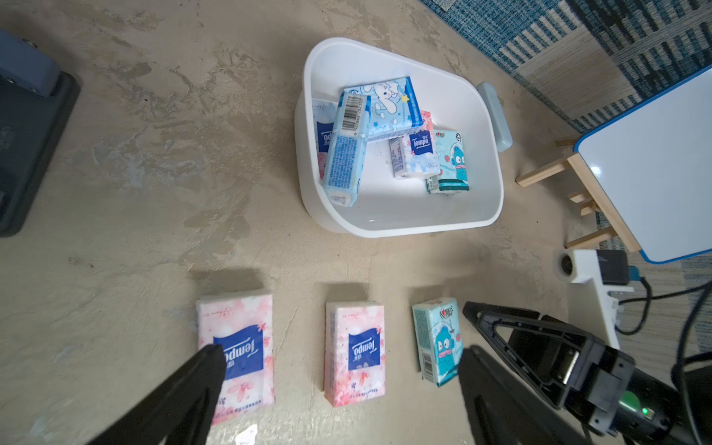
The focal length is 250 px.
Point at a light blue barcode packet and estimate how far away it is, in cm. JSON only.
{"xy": [349, 135], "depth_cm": 18.2}
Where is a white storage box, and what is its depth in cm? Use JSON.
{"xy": [394, 209], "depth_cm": 28.7}
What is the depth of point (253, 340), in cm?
17.5
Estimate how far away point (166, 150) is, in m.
0.194
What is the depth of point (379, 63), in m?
0.249
